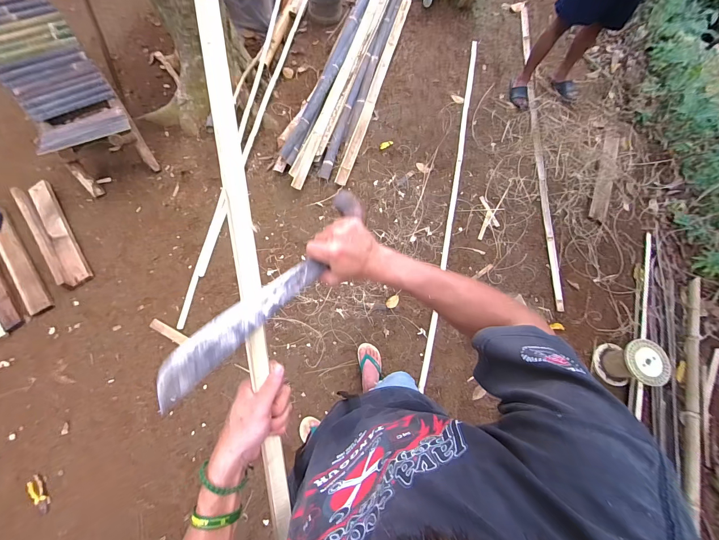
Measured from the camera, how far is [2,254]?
163.9cm

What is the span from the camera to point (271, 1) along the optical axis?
218.6 centimetres

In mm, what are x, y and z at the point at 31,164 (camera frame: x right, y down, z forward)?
(-1884, -604, 1809)

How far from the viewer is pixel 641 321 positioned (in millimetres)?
1493

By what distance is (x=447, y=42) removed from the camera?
2275 mm

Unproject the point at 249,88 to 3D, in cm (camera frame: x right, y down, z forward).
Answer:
(-69.2, -114.0, 197.7)

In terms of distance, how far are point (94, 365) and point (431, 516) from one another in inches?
72.76

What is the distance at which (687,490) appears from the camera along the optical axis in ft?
4.051

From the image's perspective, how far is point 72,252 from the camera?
5.400ft

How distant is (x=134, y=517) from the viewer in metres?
1.318

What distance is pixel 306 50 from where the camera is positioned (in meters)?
2.136

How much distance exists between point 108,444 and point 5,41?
6.304ft

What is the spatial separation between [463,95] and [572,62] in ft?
2.328

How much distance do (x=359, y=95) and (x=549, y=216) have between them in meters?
1.346

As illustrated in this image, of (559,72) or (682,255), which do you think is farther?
(559,72)

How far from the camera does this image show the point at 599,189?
5.894 feet

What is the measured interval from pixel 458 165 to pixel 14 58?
2308 mm

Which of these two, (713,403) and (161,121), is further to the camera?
(161,121)

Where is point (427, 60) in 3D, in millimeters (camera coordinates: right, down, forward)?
(476, -1457, 2197)

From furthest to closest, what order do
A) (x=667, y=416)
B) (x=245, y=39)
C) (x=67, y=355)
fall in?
(x=245, y=39) → (x=67, y=355) → (x=667, y=416)

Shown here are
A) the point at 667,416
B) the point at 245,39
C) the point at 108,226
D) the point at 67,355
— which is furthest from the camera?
the point at 245,39

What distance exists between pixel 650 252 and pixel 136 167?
9.571 ft

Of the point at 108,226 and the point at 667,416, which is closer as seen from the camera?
the point at 667,416
